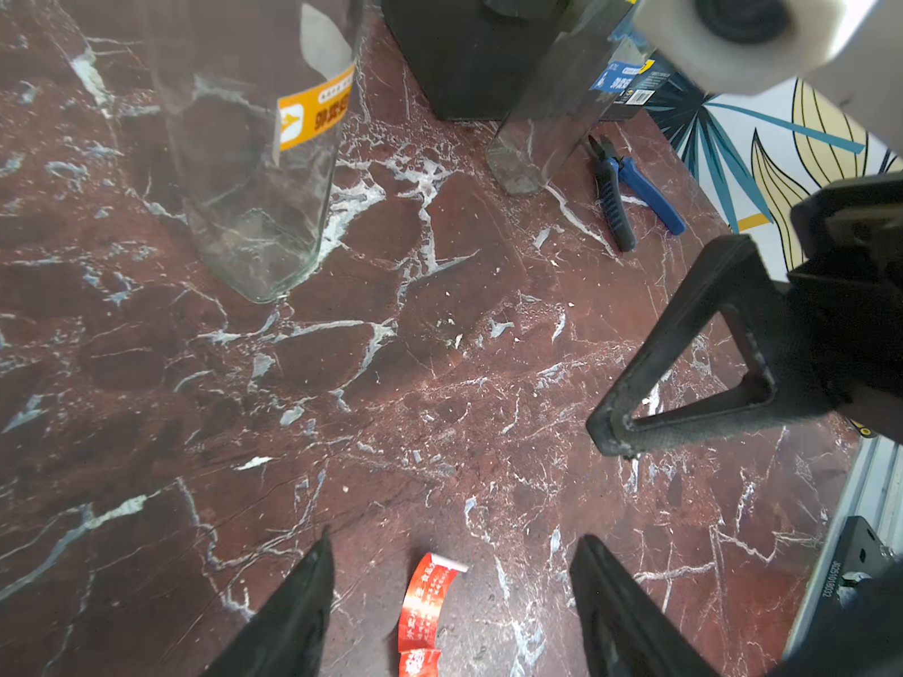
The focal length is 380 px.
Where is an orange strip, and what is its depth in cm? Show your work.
Position in the image: (312, 115)
Edge pixels: (308, 90), (327, 130)
Span in pixels = sqrt((327 - 308)^2 + (130 - 90)^2) = 44 px
Actual span: about 1.5 cm
Distance = focal length * actual span / span in pixels = 380 * 1.5 / 44 = 13.0 cm
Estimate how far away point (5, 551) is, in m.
0.148
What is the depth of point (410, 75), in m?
0.369
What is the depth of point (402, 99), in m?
0.351
